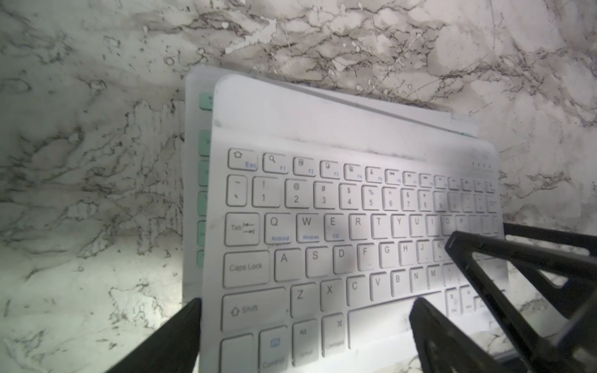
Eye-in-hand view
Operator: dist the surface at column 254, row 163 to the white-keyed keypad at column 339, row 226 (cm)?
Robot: About 5.3 centimeters
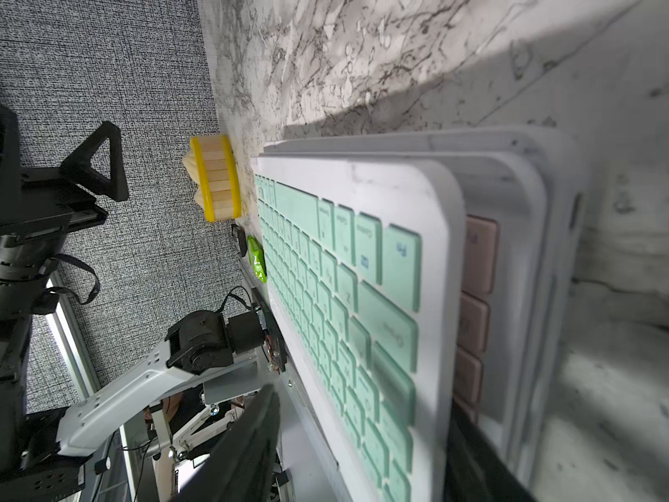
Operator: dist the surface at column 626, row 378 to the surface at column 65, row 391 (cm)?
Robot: About 100.5 centimeters
